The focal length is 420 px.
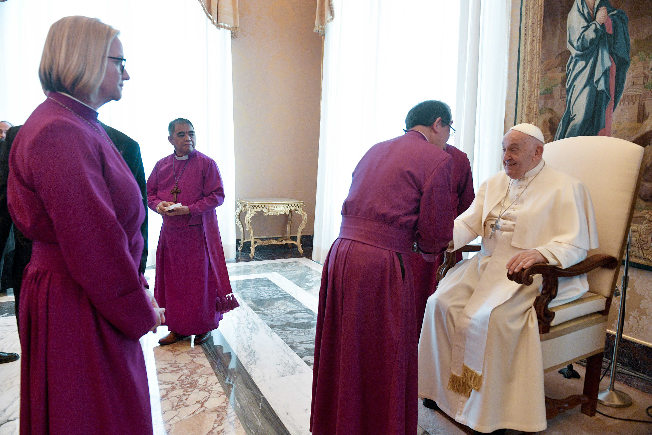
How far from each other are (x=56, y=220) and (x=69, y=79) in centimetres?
43

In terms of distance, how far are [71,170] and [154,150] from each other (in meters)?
5.45

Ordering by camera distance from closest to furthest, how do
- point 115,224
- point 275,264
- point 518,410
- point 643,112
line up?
1. point 115,224
2. point 518,410
3. point 643,112
4. point 275,264

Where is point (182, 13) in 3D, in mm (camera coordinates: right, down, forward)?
(-2162, -3068, 6383)

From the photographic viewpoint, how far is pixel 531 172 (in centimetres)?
258

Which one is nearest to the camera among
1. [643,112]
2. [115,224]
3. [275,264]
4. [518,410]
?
[115,224]

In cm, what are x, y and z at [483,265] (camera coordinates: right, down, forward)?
(99, 30, 266)

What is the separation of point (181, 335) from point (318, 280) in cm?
232

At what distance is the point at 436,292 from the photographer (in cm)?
257

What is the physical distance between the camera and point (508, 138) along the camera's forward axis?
2572 millimetres

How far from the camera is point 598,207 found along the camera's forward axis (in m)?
2.56

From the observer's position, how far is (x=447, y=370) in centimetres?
240

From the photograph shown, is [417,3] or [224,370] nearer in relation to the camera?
[224,370]

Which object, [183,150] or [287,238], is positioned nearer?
[183,150]

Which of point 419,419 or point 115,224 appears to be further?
point 419,419

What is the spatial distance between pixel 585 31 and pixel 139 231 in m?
3.21

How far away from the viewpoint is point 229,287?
11.8ft

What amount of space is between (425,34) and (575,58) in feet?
6.23

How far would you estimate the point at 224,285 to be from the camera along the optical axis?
3535 millimetres

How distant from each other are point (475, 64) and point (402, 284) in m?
2.70

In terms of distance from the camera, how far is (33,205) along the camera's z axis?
4.01 feet

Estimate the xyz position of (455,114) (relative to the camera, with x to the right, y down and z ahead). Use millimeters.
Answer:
(1213, -962, 3967)

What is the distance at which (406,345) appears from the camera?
1.85m
